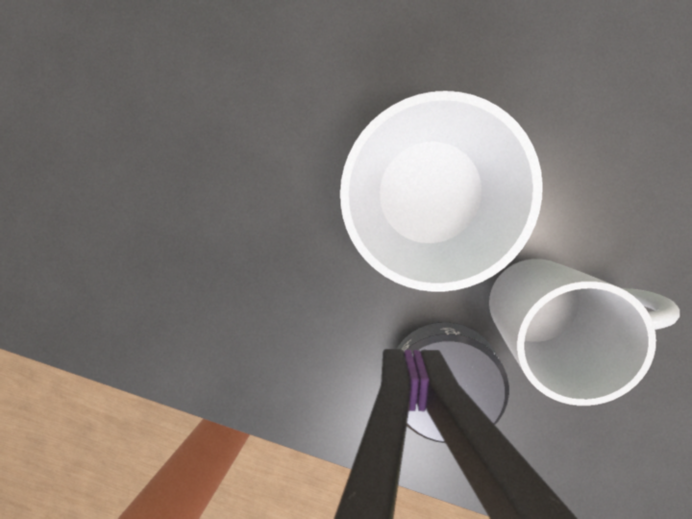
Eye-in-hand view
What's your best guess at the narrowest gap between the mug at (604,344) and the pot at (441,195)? 0.022 meters
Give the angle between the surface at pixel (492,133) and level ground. 79 deg
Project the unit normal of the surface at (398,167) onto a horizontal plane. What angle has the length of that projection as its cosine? 90 deg
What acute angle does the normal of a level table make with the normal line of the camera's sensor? 12 deg
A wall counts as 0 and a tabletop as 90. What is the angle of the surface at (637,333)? 0 deg
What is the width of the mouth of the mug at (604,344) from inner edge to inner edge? 0.064 meters
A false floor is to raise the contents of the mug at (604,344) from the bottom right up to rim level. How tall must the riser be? 0.084 meters
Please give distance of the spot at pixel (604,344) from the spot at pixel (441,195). 0.144 meters
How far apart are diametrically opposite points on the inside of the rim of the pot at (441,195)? 0.104 meters
